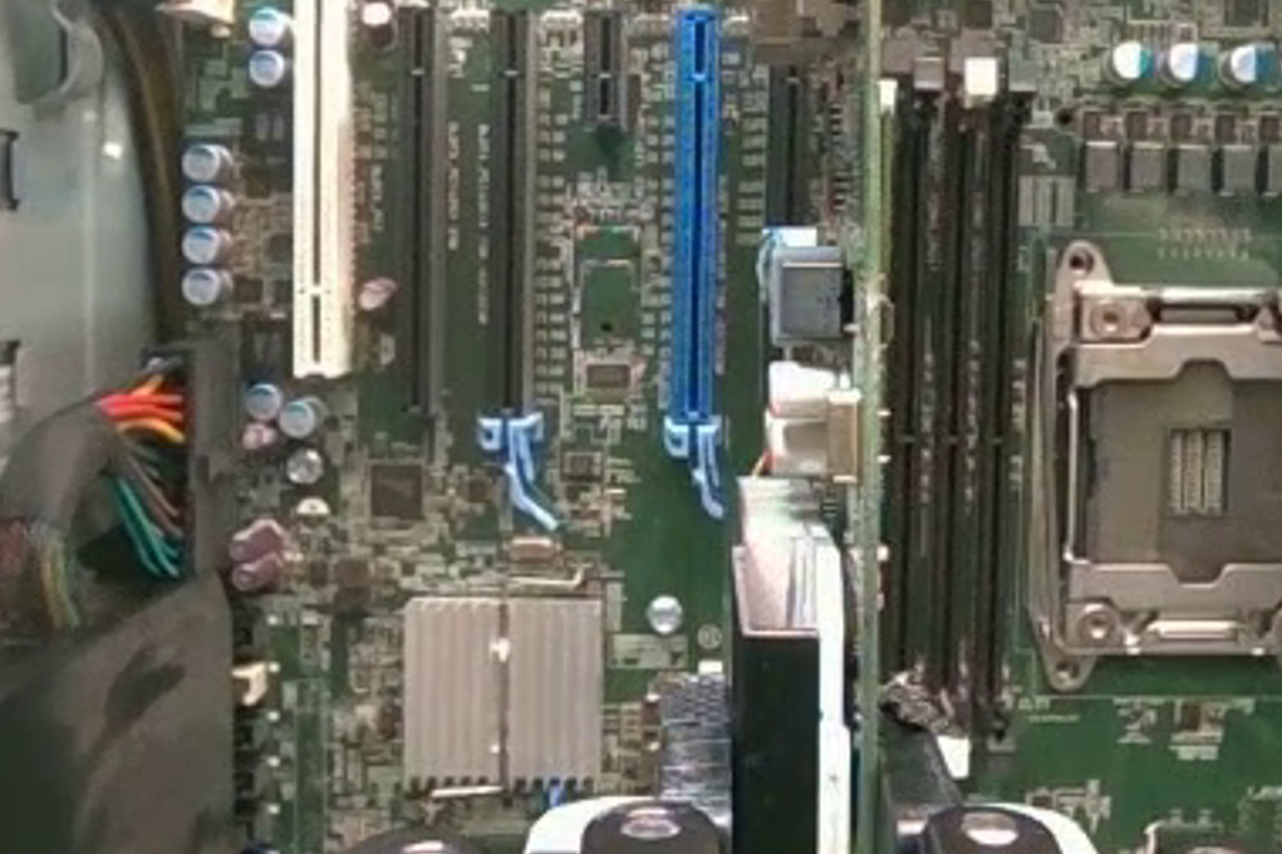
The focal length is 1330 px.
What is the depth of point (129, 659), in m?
0.23
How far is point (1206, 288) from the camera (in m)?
0.30
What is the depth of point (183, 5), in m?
0.27
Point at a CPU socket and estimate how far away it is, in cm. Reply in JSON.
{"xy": [1189, 410], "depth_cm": 30.3}
